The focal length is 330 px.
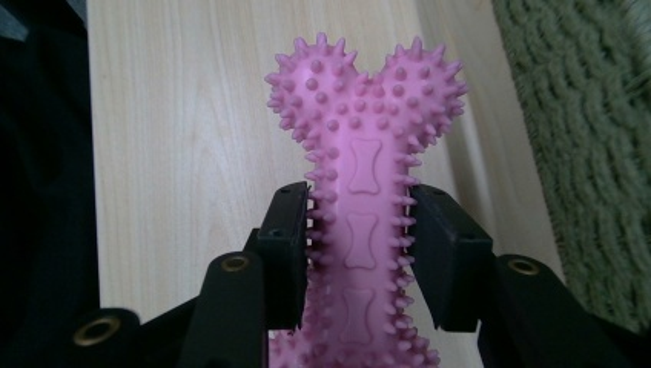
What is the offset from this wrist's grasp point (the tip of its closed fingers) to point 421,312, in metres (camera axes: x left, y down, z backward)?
(-0.040, 0.058, -0.055)

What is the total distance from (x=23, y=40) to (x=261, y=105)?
28.5cm

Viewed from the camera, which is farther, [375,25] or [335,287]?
[375,25]

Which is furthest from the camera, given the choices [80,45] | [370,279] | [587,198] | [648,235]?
[80,45]

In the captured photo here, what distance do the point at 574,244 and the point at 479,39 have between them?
4.74 inches

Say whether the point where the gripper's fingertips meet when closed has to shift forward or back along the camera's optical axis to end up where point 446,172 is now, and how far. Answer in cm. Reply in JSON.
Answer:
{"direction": "forward", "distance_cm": 6.7}

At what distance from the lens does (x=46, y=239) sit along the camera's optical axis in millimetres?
250

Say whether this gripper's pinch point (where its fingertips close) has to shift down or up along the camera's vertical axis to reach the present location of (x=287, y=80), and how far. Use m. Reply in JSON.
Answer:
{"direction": "up", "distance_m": 0.031}

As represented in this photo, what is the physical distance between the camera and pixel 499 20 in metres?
0.19

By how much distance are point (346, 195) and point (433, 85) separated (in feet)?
0.11

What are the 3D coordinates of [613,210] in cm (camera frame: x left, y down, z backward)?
(-11.4, 1.1, -13.0)

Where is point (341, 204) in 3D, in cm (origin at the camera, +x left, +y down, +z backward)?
(-0.4, 0.5, -7.7)

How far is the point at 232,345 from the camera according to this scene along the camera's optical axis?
0.05 m

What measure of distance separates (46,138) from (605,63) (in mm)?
357

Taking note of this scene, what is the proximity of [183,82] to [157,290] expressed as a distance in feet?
0.40

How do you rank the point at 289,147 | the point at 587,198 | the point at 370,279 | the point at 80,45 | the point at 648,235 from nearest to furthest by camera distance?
the point at 370,279
the point at 648,235
the point at 587,198
the point at 289,147
the point at 80,45

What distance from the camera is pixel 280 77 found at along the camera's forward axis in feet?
0.27

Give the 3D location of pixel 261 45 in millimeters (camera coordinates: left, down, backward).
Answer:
(38, -84, -202)

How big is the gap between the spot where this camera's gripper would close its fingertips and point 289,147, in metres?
0.09

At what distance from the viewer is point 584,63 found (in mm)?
136

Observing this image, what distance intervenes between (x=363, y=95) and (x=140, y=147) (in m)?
0.17

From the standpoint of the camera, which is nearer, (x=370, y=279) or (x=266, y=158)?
(x=370, y=279)

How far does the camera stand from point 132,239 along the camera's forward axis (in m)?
0.19

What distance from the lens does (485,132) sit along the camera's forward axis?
18.1cm

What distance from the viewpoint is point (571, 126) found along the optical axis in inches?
5.70

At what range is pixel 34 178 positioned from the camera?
0.833 ft

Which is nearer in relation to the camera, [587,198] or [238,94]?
[587,198]
